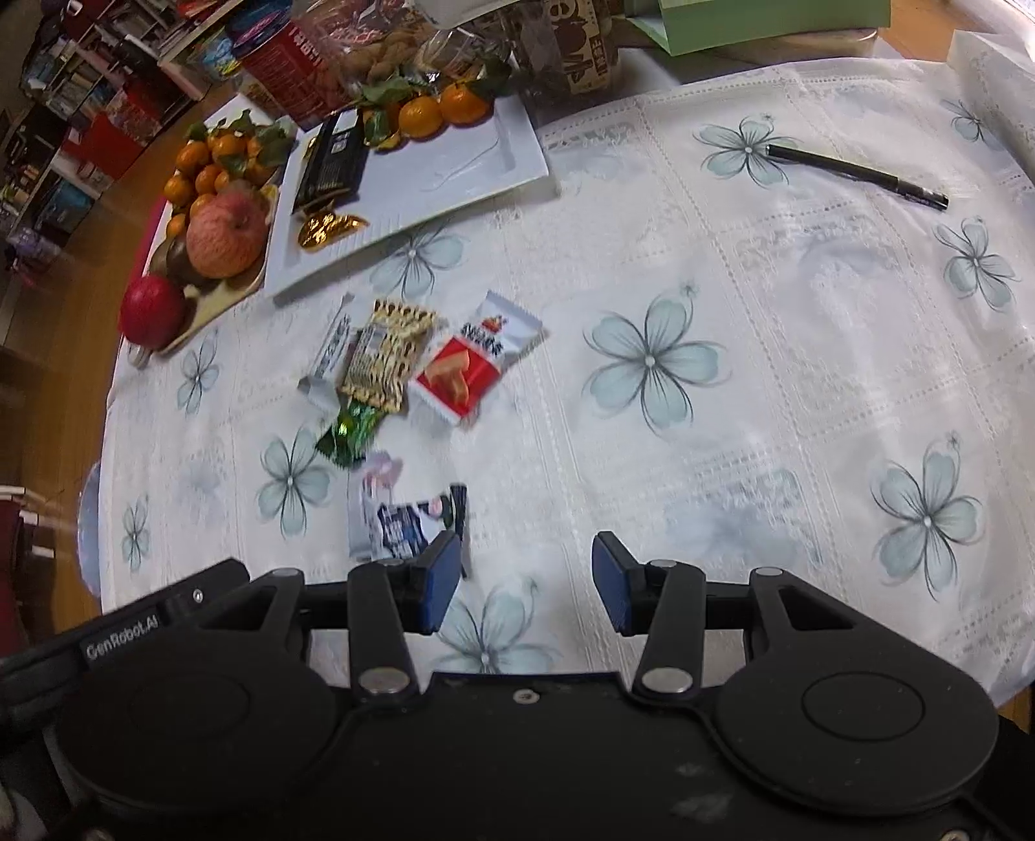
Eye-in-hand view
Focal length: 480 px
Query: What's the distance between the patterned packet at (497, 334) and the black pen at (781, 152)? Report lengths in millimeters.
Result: Approximately 238 mm.
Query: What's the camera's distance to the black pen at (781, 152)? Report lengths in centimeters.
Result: That's 26.4 cm.
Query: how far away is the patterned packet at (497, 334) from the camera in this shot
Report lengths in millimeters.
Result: 280 mm, roughly.
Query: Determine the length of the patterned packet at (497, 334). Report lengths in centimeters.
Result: Probably 7.9 cm.
